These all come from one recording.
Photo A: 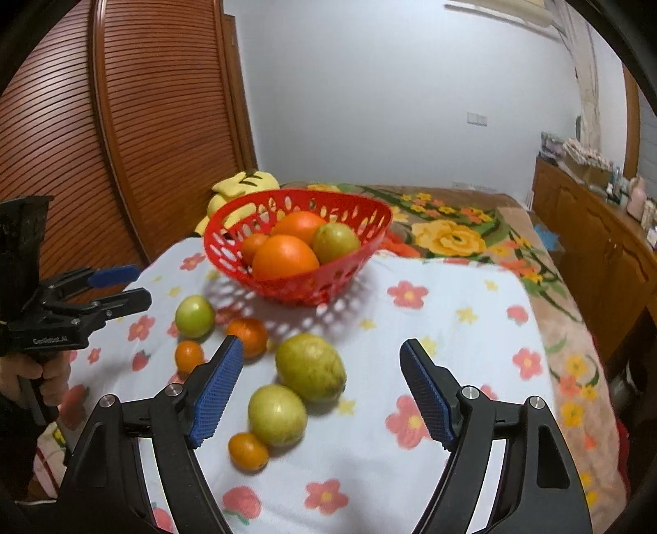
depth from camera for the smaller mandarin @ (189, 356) Approx. 23.5cm
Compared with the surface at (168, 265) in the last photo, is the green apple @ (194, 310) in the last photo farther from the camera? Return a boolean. False
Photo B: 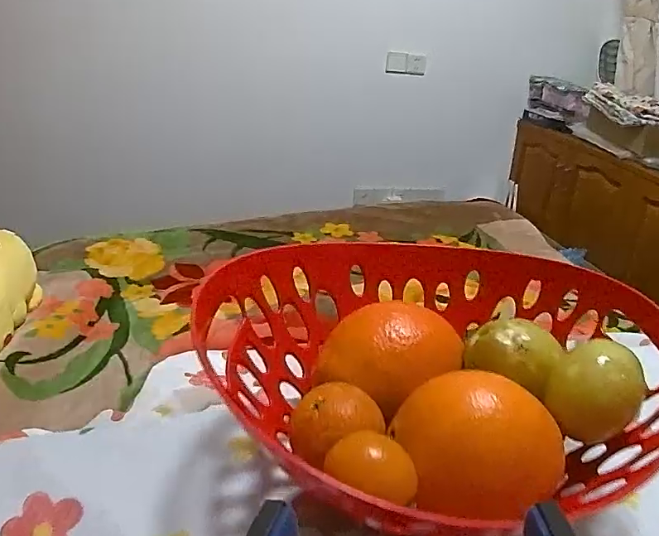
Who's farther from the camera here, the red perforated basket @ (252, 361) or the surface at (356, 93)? The surface at (356, 93)
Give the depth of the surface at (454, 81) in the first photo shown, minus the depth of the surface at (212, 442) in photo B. 99.6cm
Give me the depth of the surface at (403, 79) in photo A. Approx. 141.3cm
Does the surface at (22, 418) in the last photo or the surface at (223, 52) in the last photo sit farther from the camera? The surface at (223, 52) in the last photo
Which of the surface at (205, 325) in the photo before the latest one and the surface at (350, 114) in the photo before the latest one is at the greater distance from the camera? The surface at (350, 114) in the photo before the latest one
